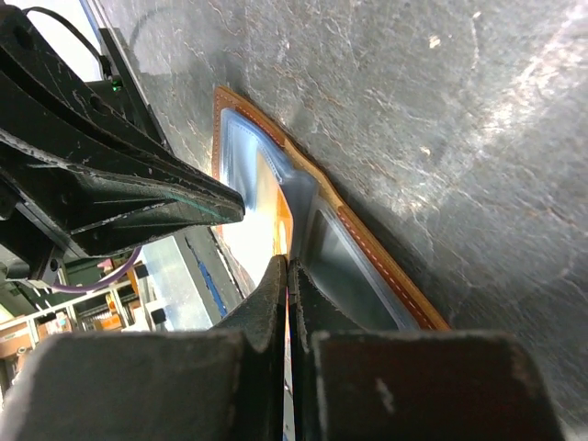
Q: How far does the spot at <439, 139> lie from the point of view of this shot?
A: around 0.091 m
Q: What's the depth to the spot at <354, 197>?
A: around 0.126 m
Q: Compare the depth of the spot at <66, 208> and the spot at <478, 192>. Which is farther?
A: the spot at <66, 208>
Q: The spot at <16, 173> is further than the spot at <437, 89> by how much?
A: around 0.043 m
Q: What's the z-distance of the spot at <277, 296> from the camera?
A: around 0.101 m
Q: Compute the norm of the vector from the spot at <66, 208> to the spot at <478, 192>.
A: around 0.162 m
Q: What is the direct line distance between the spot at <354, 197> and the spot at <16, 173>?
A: around 0.123 m
